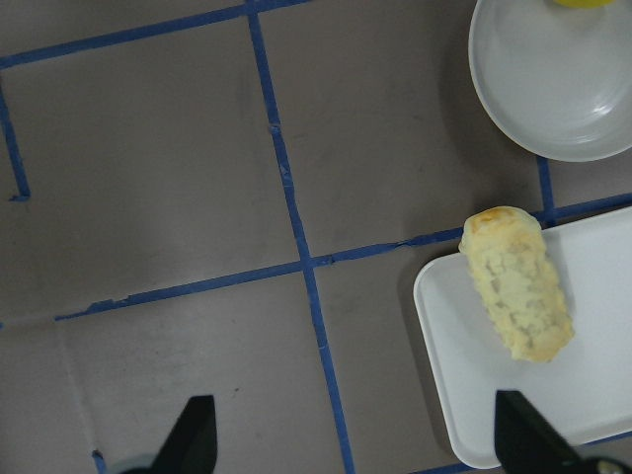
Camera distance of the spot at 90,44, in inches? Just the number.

16.2

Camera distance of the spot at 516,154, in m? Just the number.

0.432

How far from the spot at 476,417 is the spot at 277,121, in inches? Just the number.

13.8

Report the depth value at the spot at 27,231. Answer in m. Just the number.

0.431

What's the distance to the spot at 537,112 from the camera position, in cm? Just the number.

42.2

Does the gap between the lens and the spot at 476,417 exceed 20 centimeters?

Yes

